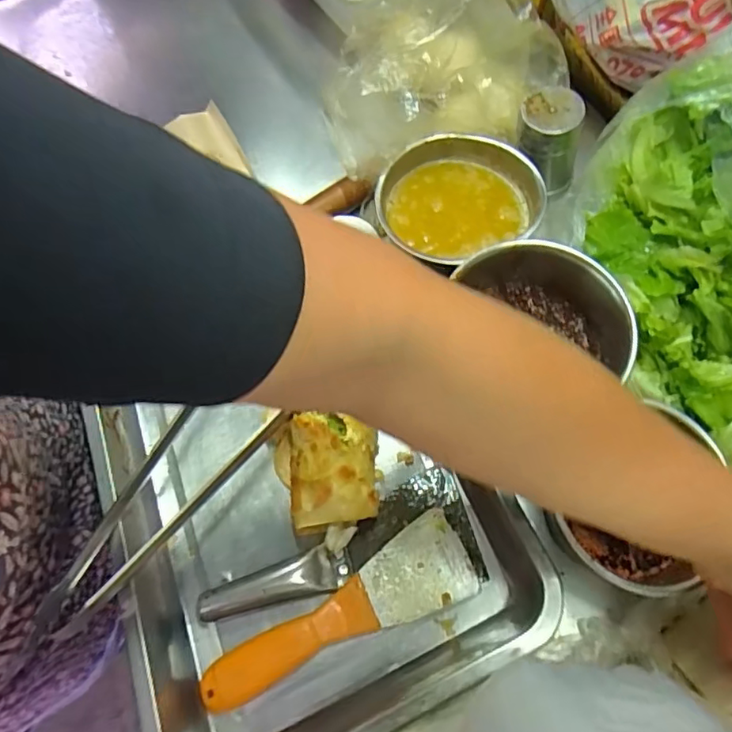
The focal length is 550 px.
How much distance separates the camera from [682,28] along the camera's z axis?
1.459 feet

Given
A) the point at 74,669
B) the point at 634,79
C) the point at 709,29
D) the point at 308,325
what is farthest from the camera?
the point at 74,669

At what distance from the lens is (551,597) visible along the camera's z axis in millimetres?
408

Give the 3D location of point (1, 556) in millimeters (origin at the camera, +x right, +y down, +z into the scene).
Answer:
(-153, 77, 261)

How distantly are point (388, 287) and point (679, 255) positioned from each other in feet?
1.23

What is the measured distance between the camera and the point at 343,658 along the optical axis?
450 mm

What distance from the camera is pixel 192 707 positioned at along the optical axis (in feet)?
1.48

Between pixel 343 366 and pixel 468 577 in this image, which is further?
pixel 468 577

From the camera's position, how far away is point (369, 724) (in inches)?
15.56

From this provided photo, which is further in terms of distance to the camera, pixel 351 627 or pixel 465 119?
pixel 465 119

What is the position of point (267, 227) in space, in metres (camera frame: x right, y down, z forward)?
(-0.032, -0.048, 0.182)

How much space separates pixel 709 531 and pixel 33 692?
63.0cm

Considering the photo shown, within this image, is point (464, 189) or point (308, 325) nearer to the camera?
point (308, 325)

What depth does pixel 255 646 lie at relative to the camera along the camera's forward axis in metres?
0.44

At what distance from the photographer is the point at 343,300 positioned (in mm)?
190

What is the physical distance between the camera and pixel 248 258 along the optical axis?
0.19 meters

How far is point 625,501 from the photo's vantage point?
248 mm

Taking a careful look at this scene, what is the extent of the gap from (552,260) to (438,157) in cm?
16.3

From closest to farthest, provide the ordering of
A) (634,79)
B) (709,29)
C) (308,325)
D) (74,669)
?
(308,325), (709,29), (634,79), (74,669)

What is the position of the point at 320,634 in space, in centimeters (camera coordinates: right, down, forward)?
(-3.1, 19.3, 44.6)

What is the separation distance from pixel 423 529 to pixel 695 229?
351 millimetres

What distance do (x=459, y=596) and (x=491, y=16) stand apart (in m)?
0.57

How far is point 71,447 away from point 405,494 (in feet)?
0.93
